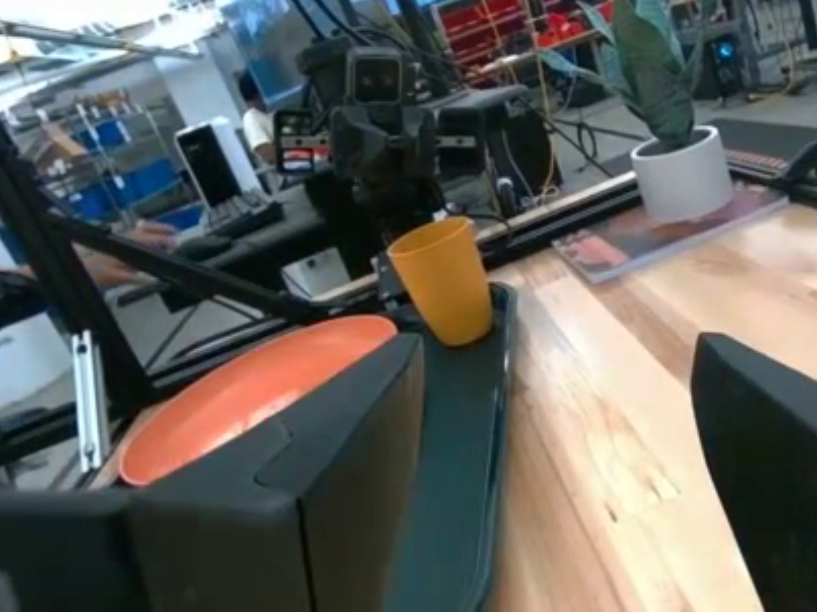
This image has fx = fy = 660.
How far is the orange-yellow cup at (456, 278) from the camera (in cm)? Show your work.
Real size ≈ 7.2 cm
Edges: (413, 300), (484, 265)
Apparent size = √((484 - 413)² + (300 - 265)²) = 79 px
Distance = focal length × real size / apparent size = 660 × 7.2 / 79 = 60.2 cm
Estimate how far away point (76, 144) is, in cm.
399.4
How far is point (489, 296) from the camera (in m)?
0.622
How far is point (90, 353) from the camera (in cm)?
69.7
